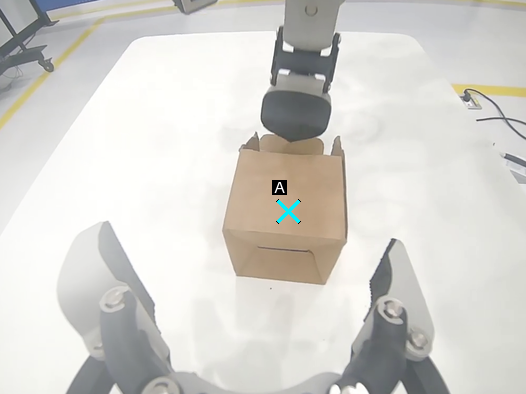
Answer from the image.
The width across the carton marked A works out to eight centimetres.
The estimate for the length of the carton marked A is twelve centimetres.
